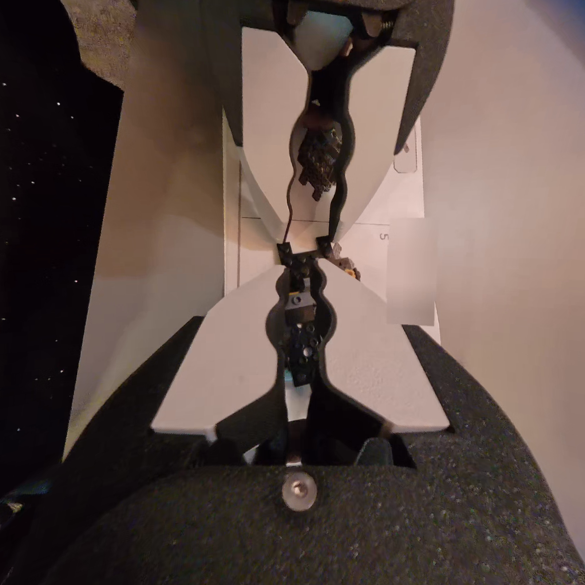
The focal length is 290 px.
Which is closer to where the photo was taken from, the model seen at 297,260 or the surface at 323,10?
the surface at 323,10
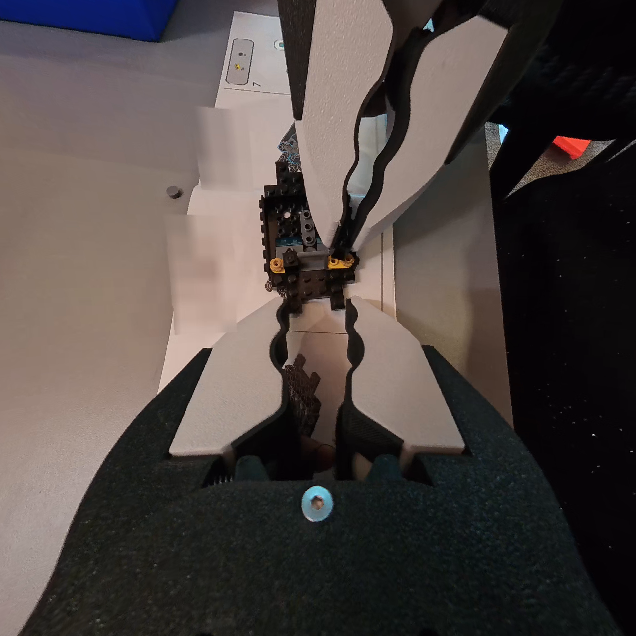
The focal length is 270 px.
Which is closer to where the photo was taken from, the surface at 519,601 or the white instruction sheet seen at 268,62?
the surface at 519,601
